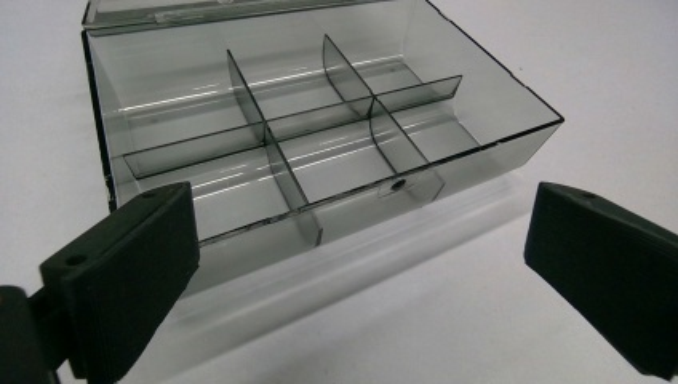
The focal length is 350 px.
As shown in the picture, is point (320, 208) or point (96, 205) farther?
point (96, 205)

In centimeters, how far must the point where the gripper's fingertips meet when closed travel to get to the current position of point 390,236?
5.3

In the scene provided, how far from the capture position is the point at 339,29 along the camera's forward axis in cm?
21.7

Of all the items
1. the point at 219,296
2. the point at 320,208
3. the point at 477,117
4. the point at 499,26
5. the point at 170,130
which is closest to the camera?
the point at 320,208

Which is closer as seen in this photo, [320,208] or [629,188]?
[320,208]

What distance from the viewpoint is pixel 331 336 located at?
131mm

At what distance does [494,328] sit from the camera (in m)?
0.141

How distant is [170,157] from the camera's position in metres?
0.151

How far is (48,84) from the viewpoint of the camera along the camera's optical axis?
18.7 cm

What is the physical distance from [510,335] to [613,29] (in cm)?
32.0

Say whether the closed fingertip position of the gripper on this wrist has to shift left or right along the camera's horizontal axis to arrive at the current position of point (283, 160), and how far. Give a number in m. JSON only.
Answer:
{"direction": "left", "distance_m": 0.033}

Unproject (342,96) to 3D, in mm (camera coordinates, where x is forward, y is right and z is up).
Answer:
(209, 2, 57)

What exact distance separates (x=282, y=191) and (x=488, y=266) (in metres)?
0.101

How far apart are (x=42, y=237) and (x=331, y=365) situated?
4.94 inches

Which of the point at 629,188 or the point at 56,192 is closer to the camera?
the point at 56,192

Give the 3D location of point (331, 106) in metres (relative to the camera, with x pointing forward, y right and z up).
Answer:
(0.174, -0.004, 0.043)

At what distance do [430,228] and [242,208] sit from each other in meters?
0.088

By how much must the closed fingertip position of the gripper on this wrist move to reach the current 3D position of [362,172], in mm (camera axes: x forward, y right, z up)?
(68, 2, 12)

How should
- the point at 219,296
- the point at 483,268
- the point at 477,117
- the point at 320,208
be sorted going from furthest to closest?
the point at 477,117
the point at 483,268
the point at 219,296
the point at 320,208

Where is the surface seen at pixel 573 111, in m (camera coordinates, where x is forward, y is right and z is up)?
(0.233, 0.158, 0.055)

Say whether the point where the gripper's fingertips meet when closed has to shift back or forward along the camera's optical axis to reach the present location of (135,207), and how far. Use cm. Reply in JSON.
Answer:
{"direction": "back", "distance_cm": 4.1}

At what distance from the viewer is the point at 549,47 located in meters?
0.278

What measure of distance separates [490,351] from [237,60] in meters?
0.194

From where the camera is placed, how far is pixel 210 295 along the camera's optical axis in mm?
134

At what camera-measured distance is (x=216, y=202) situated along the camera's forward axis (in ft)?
0.514

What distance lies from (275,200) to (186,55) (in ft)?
0.308

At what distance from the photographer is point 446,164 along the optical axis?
5.13 inches
